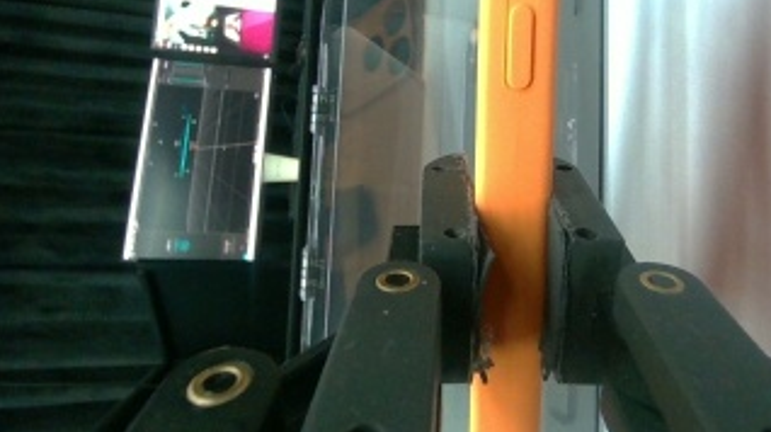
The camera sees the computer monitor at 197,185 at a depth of one hundred fifty centimetres.
